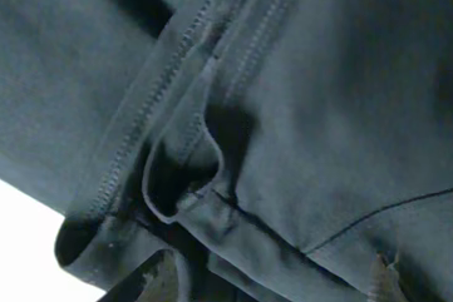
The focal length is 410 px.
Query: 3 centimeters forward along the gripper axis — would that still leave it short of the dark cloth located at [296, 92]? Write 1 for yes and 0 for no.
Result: 1
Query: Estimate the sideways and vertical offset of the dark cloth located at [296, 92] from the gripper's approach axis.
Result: 0.7 centimeters to the right and 2.7 centimeters up
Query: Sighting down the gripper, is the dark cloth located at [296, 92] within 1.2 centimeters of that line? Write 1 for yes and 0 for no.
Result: 0
